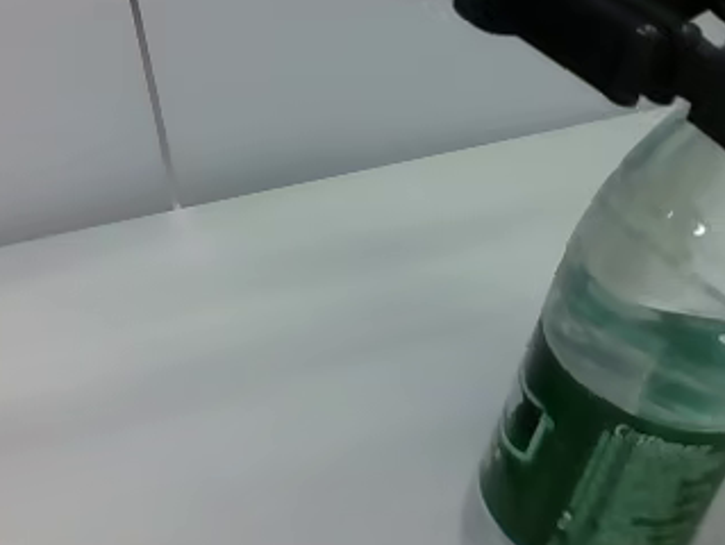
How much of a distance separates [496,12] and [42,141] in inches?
22.79

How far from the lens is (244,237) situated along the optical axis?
77.4 centimetres

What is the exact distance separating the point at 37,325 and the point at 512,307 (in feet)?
0.770

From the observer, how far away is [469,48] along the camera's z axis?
0.883 m

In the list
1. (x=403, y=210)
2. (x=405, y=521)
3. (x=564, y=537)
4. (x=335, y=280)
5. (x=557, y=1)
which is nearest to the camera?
(x=557, y=1)

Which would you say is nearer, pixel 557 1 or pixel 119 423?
pixel 557 1

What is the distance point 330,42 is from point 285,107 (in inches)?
2.00

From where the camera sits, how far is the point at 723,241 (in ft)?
0.993

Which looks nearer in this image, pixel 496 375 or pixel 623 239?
pixel 623 239

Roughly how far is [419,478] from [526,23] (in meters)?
0.210

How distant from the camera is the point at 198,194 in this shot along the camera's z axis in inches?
34.72

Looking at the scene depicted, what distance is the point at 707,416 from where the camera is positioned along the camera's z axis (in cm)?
31.6

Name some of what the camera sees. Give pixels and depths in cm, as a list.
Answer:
- bottle (653,384): 31.4 cm

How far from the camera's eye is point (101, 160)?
2.827 ft

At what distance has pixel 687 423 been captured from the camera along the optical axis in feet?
1.039

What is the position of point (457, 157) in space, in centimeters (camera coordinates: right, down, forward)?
(6.0, -7.3, 87.2)

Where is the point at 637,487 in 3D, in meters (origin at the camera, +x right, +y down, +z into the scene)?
(0.066, 0.052, 0.328)

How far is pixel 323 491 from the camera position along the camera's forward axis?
479 mm
